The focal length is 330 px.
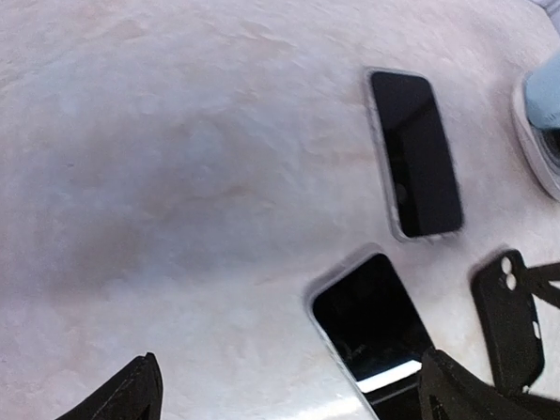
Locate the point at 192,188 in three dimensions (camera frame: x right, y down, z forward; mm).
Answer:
(-58, -14, 216)

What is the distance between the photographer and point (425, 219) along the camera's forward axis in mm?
244

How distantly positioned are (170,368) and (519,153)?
15.76 inches

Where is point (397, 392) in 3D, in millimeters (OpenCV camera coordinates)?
(91, 141, 219)

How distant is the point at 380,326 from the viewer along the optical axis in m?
0.22

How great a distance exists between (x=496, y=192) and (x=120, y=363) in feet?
1.17

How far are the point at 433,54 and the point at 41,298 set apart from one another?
1.358 ft

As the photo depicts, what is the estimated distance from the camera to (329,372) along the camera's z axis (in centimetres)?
21.2

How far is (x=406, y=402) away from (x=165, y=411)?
0.18 m

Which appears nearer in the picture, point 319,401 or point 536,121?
point 319,401

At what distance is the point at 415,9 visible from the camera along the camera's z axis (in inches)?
12.46

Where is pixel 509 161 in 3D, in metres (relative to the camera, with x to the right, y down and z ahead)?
(0.251, -0.054, 0.300)

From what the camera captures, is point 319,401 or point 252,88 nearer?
point 319,401

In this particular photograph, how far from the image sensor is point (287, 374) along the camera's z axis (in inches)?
8.08

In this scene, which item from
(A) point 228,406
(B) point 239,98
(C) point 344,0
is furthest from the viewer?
(C) point 344,0

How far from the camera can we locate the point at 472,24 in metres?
0.34

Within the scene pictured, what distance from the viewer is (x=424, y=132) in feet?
0.86

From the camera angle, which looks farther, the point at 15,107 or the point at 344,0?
the point at 344,0

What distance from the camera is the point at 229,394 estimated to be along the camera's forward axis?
0.19 meters

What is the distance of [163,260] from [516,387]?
1.146 ft

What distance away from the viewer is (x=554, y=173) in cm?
31.0

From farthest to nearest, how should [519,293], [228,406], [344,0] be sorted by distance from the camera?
[344,0] > [519,293] > [228,406]

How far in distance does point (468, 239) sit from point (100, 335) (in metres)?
0.30
